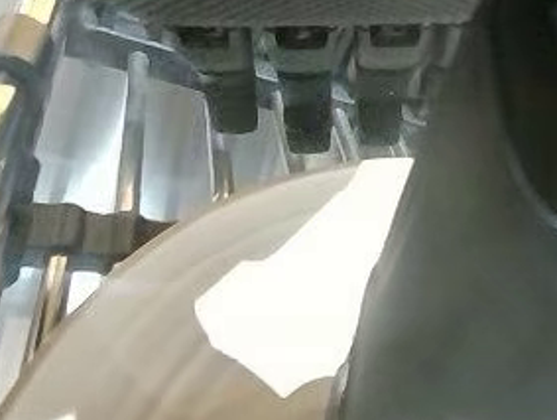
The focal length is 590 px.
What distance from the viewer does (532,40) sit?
0.050 meters

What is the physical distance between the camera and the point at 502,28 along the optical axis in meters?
0.053

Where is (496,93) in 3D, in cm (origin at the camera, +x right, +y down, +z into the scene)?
(2.0, -1.1, 5.3)

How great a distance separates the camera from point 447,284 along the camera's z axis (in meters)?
0.063

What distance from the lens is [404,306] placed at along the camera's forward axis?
70mm

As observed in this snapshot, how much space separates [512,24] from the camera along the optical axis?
5.2 centimetres

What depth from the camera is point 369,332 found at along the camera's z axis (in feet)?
0.256

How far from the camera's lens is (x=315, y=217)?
0.502ft

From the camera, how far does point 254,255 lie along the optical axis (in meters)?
0.145

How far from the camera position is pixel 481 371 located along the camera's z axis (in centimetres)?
6.5
